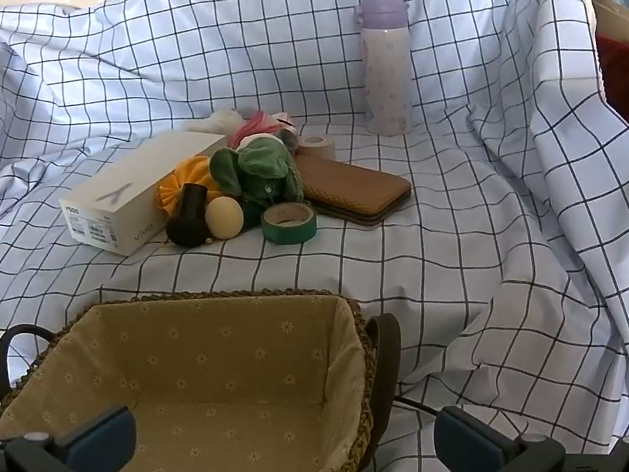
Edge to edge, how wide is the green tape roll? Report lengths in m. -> I'd say 0.046 meters.
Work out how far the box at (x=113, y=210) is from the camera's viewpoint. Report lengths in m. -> It's about 0.393 meters away.
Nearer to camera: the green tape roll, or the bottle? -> The green tape roll is nearer.
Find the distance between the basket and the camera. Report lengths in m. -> The basket sits about 0.376 meters away.
